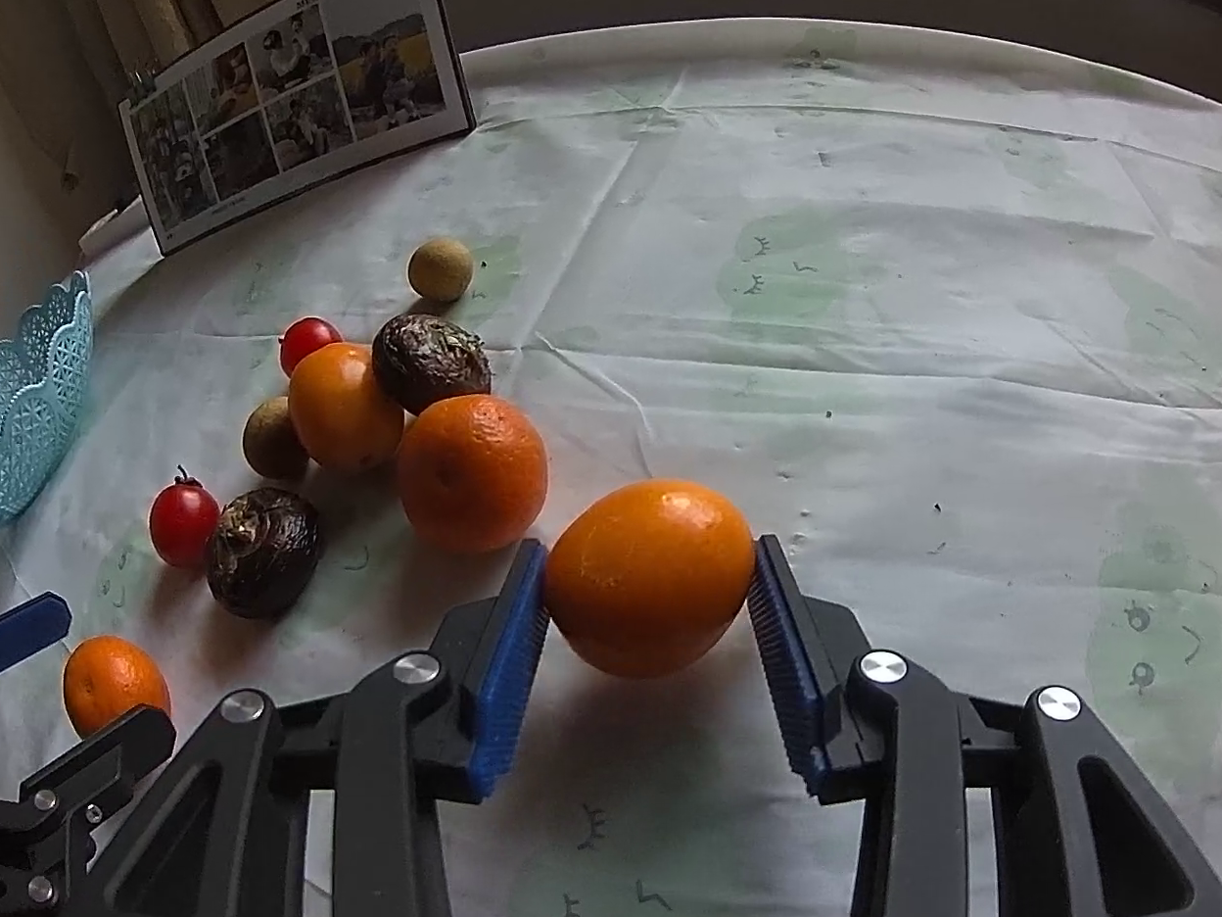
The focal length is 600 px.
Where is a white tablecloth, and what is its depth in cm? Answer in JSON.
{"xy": [950, 342], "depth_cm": 17.0}
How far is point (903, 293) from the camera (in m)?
0.187
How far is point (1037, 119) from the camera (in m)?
0.258
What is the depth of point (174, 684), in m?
0.133
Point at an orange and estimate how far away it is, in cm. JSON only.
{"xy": [651, 577], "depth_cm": 9.9}
